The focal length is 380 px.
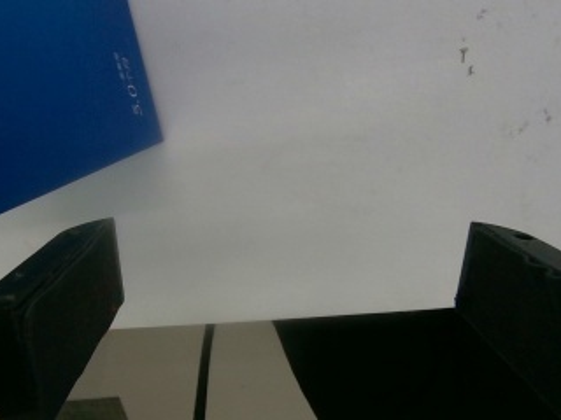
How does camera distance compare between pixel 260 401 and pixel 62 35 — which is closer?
pixel 62 35

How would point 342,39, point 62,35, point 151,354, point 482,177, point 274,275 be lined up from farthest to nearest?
point 151,354
point 274,275
point 482,177
point 342,39
point 62,35

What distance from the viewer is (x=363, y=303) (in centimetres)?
27.3

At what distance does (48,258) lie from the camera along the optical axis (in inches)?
2.82

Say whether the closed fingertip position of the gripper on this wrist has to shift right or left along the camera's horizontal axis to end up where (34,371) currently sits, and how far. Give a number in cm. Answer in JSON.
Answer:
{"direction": "left", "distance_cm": 4.2}

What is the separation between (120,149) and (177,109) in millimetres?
63

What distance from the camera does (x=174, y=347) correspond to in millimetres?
1201

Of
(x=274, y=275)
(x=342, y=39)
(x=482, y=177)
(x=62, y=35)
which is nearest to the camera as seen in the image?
(x=62, y=35)

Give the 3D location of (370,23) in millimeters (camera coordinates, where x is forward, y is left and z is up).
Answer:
(213, -49, 103)

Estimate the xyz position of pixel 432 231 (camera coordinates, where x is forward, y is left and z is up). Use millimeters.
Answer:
(252, -97, -14)

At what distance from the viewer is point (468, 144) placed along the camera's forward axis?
233 mm

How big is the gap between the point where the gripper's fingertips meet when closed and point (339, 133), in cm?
13.6

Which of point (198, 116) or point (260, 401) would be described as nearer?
point (198, 116)

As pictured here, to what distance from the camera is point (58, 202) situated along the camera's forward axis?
0.257m

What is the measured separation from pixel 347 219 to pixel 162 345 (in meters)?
1.130

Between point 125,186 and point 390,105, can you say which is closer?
point 390,105

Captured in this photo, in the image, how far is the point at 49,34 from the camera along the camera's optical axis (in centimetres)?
13.7

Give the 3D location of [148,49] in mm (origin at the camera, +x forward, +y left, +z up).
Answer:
(221, 79, 96)

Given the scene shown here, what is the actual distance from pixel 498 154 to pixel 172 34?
205mm

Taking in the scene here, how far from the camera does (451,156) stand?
0.236m

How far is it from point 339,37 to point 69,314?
201mm

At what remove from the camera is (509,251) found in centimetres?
7.8

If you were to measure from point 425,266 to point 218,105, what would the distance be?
0.171m

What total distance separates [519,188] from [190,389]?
127.8 centimetres

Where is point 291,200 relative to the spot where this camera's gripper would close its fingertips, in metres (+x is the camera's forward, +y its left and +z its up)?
(0.136, -0.006, 0.013)

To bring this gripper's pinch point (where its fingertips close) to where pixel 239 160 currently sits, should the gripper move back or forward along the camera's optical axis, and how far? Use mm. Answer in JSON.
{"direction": "forward", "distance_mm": 128}

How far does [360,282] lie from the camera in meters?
0.267
